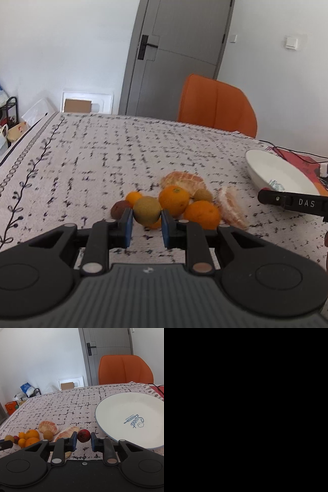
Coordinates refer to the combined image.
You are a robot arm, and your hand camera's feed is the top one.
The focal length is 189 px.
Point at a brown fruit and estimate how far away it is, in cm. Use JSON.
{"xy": [147, 210], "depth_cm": 13.7}
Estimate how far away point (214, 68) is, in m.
1.55
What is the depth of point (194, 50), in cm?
142.8
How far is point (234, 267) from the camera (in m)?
0.06
